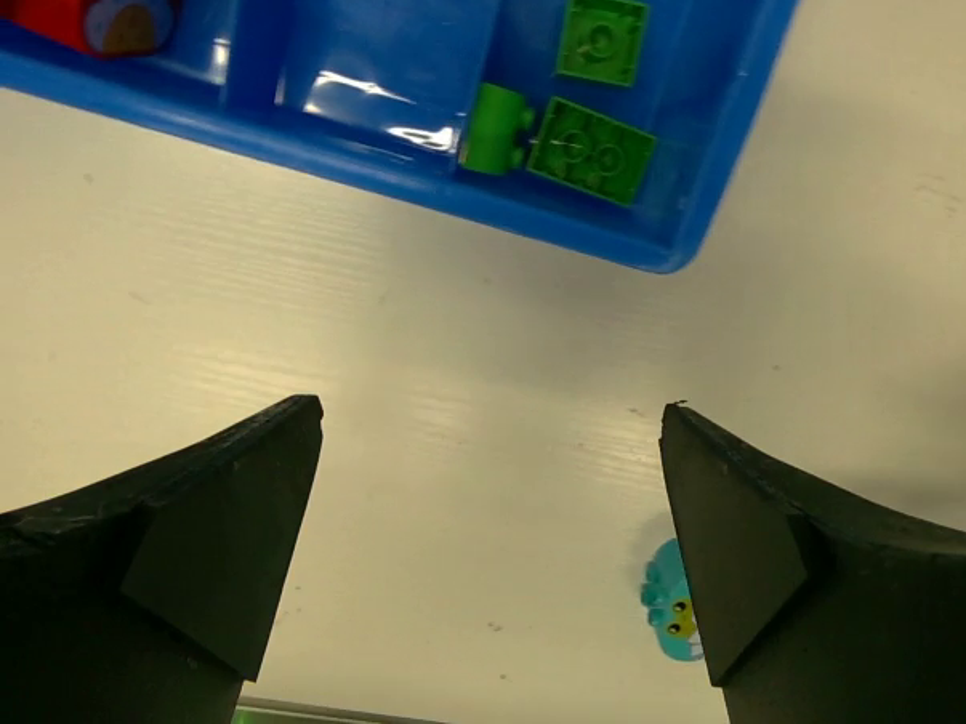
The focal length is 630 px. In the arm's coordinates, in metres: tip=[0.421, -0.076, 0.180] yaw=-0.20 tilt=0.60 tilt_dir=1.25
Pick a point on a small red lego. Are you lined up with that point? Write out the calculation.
Small red lego: pixel (98, 4)
Where the gripper would land if it went straight down: (473, 282)
Error right in the picture ≈ -0.125 m
Error up in the picture ≈ 0.107 m
Picture right, in the arm's axes = (cos(yaw), sin(yaw)) = (cos(-0.20), sin(-0.20)) = (0.980, -0.199)
Picture up, in the arm's axes = (-sin(yaw), cos(yaw)) = (0.199, 0.980)
Move = error right × picture right + error up × picture up = -0.125 × (0.980, -0.199) + 0.107 × (0.199, 0.980) = (-0.101, 0.130) m
Target = tip + move = (0.421, -0.076) + (-0.101, 0.130) = (0.320, 0.054) m
Length of the move = √((-0.101)² + 0.130²) = 0.165 m
Lined up (within 0.02 m)? 0.165 ≥ 0.02, so no
